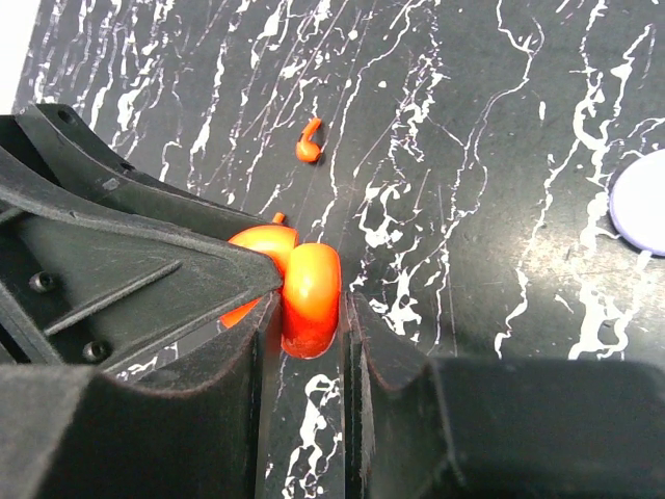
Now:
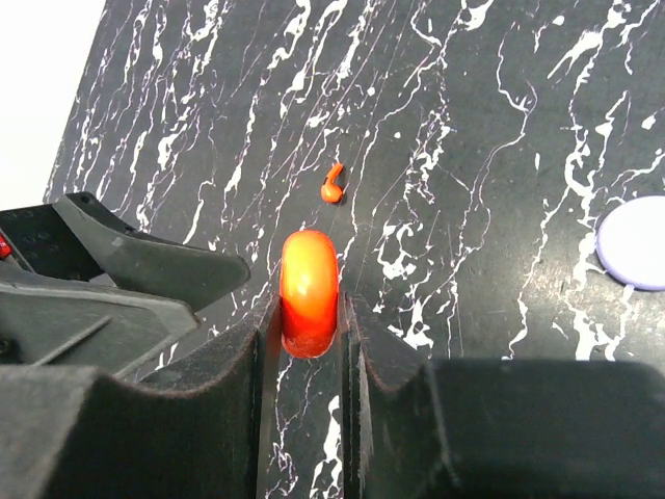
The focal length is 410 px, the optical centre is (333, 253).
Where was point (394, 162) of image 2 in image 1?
[378, 116]
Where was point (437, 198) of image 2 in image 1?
[427, 155]
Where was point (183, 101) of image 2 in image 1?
[144, 52]
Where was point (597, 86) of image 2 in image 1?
[615, 20]
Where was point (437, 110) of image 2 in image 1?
[428, 54]
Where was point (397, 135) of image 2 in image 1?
[382, 84]
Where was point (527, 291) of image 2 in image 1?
[527, 260]
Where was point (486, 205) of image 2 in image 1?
[483, 162]
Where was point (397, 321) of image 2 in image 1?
[381, 295]
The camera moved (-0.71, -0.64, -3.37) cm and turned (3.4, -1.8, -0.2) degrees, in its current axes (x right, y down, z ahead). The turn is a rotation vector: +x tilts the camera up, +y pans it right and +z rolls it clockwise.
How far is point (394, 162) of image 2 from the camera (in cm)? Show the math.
Same point in image 1: (378, 116)
Lens distortion: small
Corrected for the turn = (378, 116) rotated by (-3.4, 1.8, 0.2) degrees = (391, 142)
Disparity in y = 142 − 162 = -20 px
Pixels from centre = 142 − 253 = -111 px
Depth = (focal length × move down − pixels from centre × move ahead) ÷ disparity = (410 × (-0.64) − (-111) × (-3.37)) ÷ (-20) = (-262.4 − 374.07) ÷ (-20) = -636.47 ÷ (-20) = 31.8 cm
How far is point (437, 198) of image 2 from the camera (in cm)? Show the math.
Same point in image 1: (427, 155)
Lens distortion: small
Corrected for the turn = (427, 155) rotated by (-3.4, 1.8, 0.2) degrees = (440, 180)
Disparity in y = 180 − 198 = -18 px
Pixels from centre = 180 − 253 = -73 px
Depth = (focal length × move down − pixels from centre × move ahead) ÷ disparity = (410 × (-0.64) − (-73) × (-3.37)) ÷ (-18) = (-262.4 − 246.01) ÷ (-18) = -508.41 ÷ (-18) = 28.2 cm
